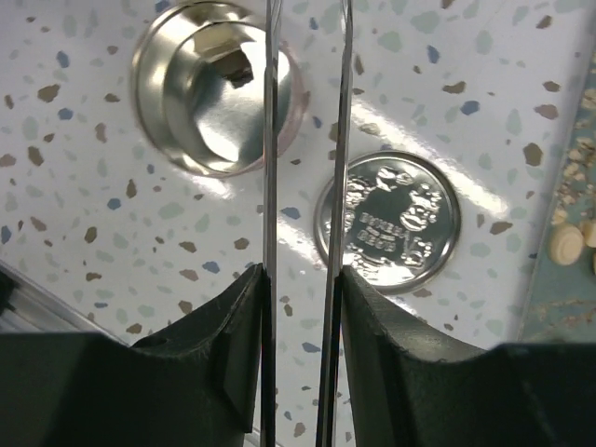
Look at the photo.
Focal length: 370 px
1. Suppose a robot must pull the lid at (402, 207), not push it, so it ends up further off-centre in the image. Which side of the lid should the gripper hold, left or right?
Right.
2. If the gripper is at the image centre, which way, left or right, must it move in the image to get away from the lid?
Left.
